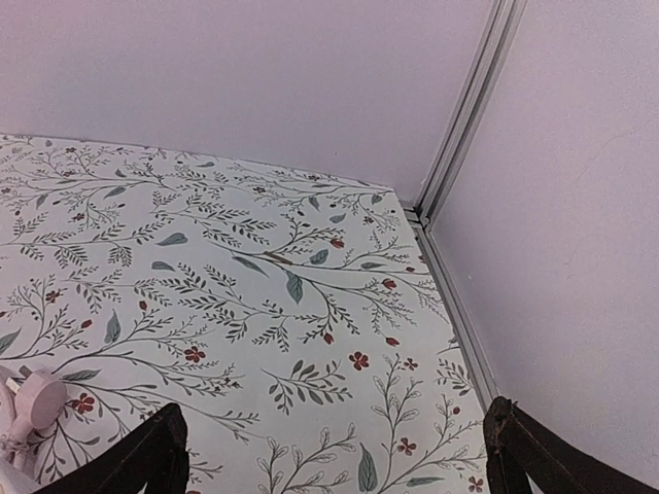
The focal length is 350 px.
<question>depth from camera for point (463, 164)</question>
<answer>18.6 inches</answer>
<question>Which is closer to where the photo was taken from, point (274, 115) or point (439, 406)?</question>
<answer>Point (439, 406)</answer>
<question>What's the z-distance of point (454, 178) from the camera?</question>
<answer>19.2 inches</answer>
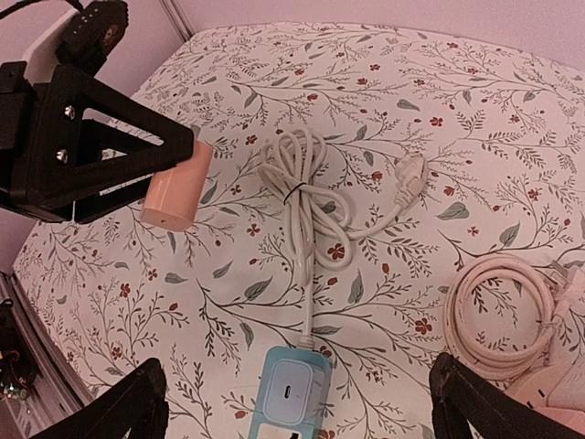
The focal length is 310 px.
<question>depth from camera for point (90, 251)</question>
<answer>15.2 inches</answer>
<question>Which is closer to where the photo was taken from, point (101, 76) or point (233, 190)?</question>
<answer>Point (233, 190)</answer>
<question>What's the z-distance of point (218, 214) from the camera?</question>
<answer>13.9 inches</answer>
